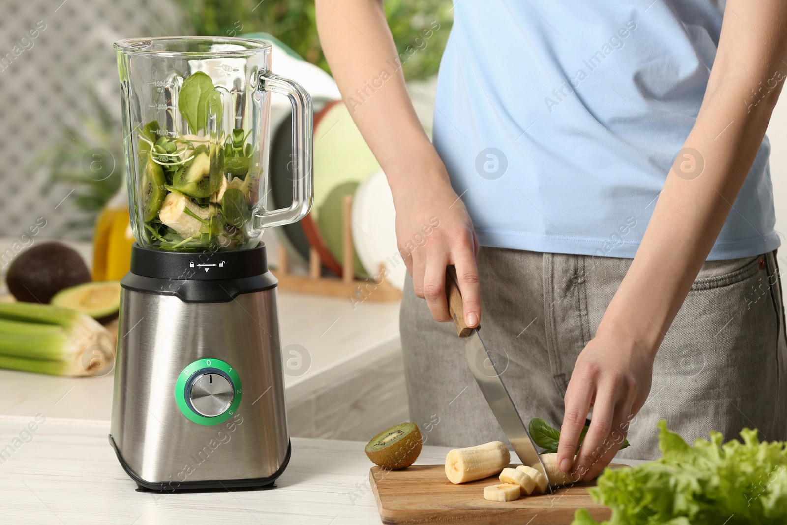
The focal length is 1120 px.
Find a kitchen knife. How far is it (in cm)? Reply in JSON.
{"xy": [491, 379], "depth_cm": 93.9}
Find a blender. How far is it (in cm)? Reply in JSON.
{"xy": [204, 263], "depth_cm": 91.7}
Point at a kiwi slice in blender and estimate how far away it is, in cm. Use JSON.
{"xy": [152, 190], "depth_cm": 93.9}
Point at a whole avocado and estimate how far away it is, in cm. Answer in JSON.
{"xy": [45, 272], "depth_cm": 154.0}
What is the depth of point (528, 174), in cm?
106.1
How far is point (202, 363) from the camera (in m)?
0.92
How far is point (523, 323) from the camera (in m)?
1.10
